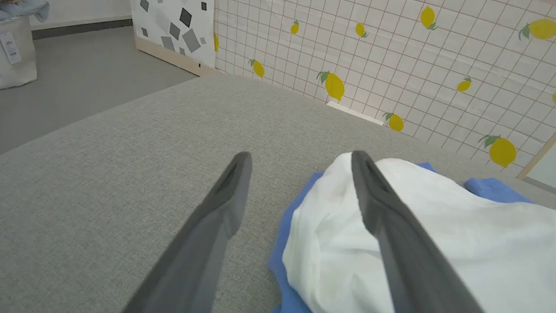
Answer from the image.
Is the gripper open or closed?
It is open
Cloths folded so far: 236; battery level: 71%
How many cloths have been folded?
236 cloths
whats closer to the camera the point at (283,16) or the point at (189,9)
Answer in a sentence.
The point at (283,16) is in front.
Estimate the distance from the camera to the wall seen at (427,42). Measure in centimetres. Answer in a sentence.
Its depth is about 73.3 centimetres.
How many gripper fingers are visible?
Two
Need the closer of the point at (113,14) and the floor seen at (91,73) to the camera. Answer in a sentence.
I'd say the floor seen at (91,73).
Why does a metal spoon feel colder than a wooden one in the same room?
Metal conducts heat away from your hand faster than wood does.
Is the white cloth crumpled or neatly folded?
Crumpled
